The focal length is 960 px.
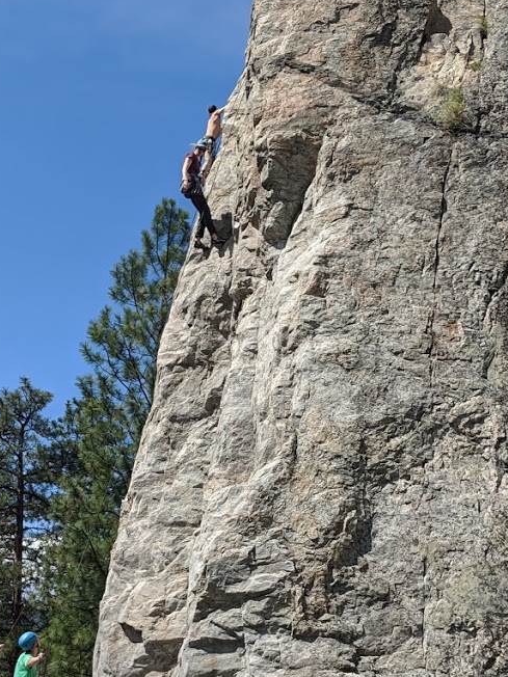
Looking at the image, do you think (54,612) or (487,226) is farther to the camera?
(54,612)

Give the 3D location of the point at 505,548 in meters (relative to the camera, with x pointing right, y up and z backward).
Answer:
(2.89, -2.41, -10.80)

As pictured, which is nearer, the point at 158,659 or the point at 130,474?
the point at 158,659

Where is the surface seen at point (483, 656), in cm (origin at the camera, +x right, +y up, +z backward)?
(254, -351, -1026)

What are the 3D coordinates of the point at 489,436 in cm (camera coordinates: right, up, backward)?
(285, -119, -1151)

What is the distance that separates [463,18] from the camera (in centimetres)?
1504

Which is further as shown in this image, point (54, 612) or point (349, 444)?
point (54, 612)

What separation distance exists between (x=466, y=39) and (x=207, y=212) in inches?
199

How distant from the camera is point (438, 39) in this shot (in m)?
14.9

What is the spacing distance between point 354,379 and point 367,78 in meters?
4.81

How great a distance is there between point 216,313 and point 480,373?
557 centimetres

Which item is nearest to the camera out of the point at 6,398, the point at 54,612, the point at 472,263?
the point at 472,263

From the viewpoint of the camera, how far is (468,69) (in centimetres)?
1437

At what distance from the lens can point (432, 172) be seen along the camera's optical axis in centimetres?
1337

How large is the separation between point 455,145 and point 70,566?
1150 centimetres

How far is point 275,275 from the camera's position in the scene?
47.2ft

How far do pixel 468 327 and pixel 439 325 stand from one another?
0.35 metres

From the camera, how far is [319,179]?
14049mm

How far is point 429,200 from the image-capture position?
1315cm

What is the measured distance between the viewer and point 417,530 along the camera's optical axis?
1112 cm

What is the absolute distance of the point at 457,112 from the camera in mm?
13712

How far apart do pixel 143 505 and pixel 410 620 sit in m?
5.90

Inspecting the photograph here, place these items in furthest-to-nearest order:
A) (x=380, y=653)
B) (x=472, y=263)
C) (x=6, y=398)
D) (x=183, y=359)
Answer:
(x=6, y=398) > (x=183, y=359) > (x=472, y=263) > (x=380, y=653)
